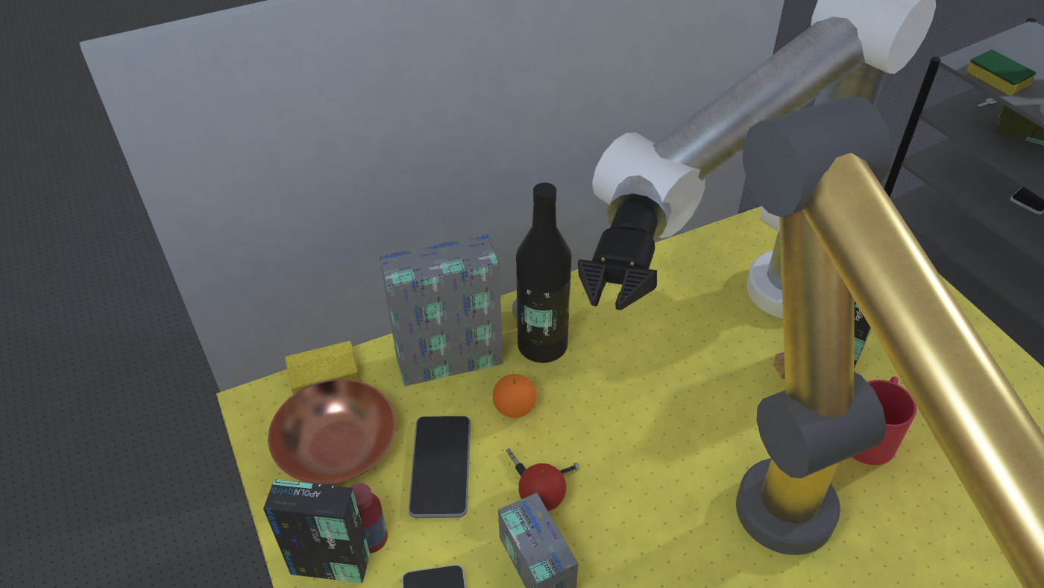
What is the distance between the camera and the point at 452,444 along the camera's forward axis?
1.239 meters

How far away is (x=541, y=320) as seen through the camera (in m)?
1.279

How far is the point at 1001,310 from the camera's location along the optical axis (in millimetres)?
2098

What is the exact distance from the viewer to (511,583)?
1.109 meters

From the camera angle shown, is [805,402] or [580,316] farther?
[580,316]

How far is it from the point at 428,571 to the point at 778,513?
1.436 feet

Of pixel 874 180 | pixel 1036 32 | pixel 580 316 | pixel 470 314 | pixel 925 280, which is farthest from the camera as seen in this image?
pixel 1036 32

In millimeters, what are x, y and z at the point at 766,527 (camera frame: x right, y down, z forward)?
(303, 288, 1120)

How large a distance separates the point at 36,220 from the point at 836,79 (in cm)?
227.1

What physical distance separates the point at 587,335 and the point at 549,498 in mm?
318

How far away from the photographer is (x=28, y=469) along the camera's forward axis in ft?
6.510

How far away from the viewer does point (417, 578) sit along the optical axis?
43.51 inches

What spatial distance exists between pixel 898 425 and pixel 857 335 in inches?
5.56

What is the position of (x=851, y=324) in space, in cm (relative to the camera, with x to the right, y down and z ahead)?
(34.5, 3.2, 94.9)

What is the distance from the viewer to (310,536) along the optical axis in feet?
3.406

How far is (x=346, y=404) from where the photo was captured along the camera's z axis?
4.197ft
